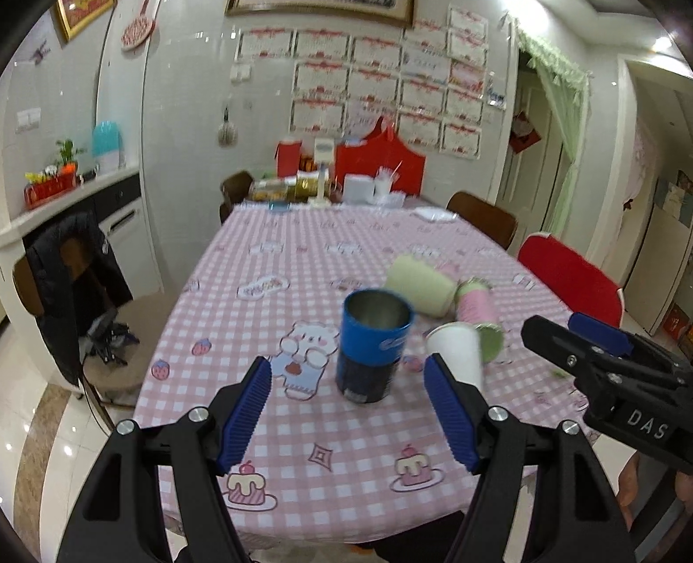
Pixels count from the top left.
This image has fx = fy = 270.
Seen from the camera, of the point at x=579, y=300 and the point at x=220, y=408 the further one is the point at x=579, y=300.
The point at x=299, y=260 is at a depth of 0.564 metres.
Compared with the point at x=379, y=486, the point at x=298, y=295 is farther from the lens by 0.255 metres.
The real-world distance between the point at x=263, y=293 and the point at x=379, y=486 is approximately 0.345 metres.
The camera is separated from the point at x=263, y=293 by 0.447 metres.
Measured from the camera, the point at x=534, y=202 is 1.967 metres away.
